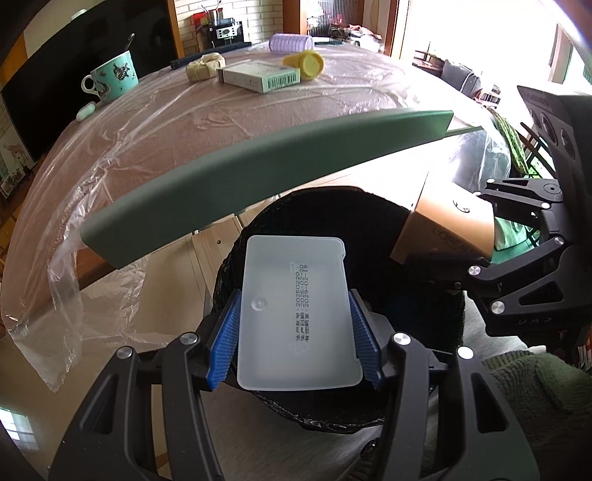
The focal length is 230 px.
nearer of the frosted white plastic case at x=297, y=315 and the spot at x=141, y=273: the frosted white plastic case at x=297, y=315
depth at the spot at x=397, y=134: 5.6 inches
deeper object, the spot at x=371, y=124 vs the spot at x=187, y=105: the spot at x=187, y=105
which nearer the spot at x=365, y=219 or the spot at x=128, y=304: the spot at x=365, y=219
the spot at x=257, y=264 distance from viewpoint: 4.4 inches
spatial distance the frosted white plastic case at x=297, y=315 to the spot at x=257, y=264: 1.3 inches
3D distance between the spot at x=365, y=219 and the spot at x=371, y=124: 5.7 inches
